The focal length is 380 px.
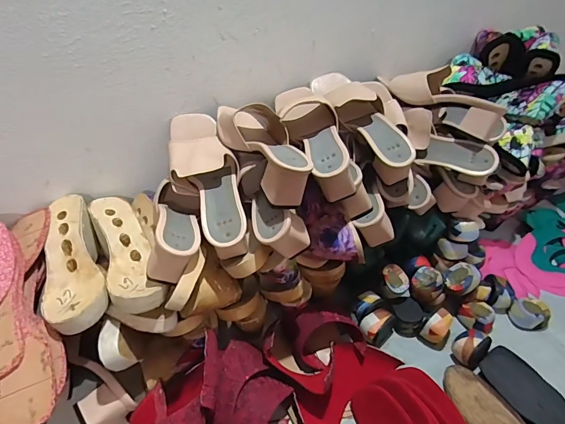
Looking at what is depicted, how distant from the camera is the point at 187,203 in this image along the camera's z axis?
605 millimetres

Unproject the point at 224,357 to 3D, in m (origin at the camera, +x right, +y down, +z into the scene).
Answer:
(-0.085, 0.212, 0.561)

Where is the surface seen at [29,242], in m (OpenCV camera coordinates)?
(-0.363, 0.043, 0.550)

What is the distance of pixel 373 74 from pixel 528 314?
1.717 ft

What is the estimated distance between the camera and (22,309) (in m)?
0.481

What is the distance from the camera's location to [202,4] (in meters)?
0.542

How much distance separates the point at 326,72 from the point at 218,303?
0.453 m

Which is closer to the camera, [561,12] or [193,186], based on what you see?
[193,186]

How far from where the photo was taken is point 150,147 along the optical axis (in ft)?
2.032

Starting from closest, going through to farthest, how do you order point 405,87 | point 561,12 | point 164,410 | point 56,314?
point 56,314 → point 164,410 → point 405,87 → point 561,12

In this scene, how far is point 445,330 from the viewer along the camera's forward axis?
655 millimetres

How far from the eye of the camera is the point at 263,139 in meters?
0.617

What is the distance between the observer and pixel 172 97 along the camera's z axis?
1.945 ft

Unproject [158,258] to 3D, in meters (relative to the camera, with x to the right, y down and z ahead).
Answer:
(-0.156, 0.059, 0.482)

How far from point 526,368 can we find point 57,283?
73.2cm

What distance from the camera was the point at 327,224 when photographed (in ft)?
1.911

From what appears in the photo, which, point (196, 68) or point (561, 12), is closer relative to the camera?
point (196, 68)

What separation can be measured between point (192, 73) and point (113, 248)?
290mm

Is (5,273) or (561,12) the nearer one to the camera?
(5,273)

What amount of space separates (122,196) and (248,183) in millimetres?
212

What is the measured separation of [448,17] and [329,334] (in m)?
0.725

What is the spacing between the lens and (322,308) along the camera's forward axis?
2.287 feet

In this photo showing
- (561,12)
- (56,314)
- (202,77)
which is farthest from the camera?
(561,12)
